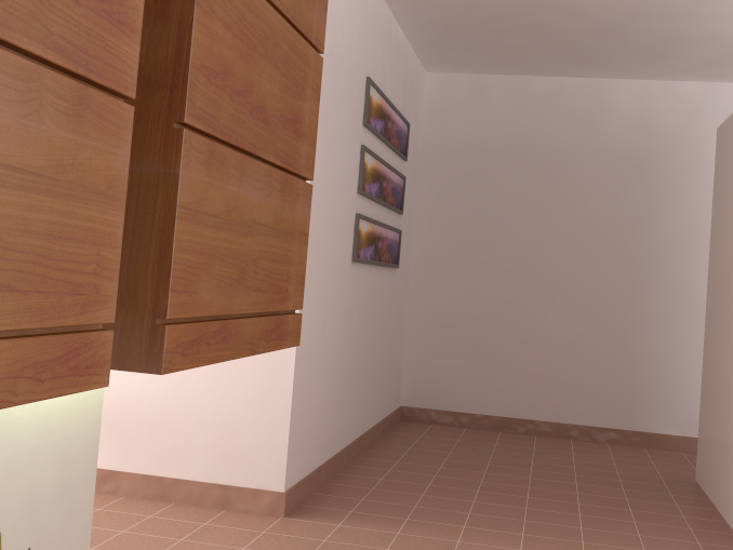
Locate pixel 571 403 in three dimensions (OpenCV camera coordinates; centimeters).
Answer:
(140, 88, 664)

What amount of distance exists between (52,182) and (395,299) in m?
5.08

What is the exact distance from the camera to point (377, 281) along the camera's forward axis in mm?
5604

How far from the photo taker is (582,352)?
6.63 m

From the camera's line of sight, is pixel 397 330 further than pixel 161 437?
Yes

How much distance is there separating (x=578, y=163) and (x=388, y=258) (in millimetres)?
1694

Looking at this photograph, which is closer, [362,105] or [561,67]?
[362,105]

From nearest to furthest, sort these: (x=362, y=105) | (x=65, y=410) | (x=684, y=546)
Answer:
(x=65, y=410) < (x=684, y=546) < (x=362, y=105)

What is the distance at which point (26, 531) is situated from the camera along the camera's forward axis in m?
1.97

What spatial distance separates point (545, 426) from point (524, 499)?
2.10m

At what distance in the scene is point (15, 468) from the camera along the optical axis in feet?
6.24

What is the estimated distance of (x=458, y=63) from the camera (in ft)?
21.3

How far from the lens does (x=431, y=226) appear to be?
6842 millimetres

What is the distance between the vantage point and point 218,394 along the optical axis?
3979 millimetres

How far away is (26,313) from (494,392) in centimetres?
574

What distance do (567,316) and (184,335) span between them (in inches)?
205

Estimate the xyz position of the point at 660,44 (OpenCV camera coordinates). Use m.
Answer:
(1.74, -1.36, 5.63)

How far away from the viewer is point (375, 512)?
4.12 meters

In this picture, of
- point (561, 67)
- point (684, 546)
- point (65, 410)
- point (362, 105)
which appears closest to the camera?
point (65, 410)

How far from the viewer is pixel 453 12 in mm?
5280

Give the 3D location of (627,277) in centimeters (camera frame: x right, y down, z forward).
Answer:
(178, 1, 657)

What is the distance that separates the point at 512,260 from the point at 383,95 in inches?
77.4
